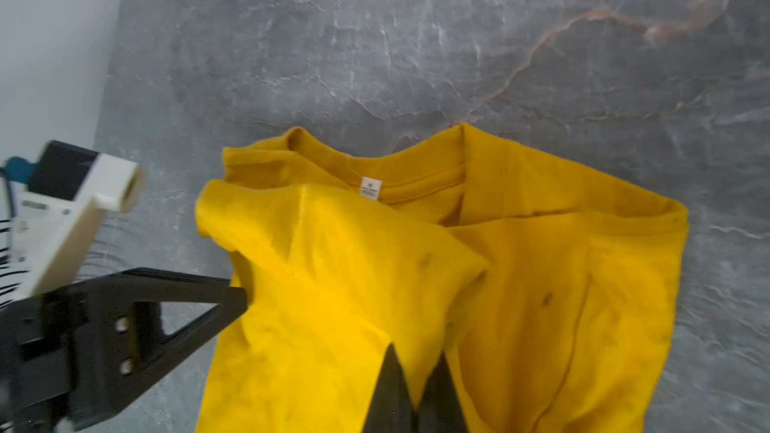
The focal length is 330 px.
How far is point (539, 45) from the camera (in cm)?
16.6
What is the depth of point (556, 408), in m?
0.134
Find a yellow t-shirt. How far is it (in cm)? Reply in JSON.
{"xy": [508, 262], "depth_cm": 14.7}
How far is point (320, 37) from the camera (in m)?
0.245
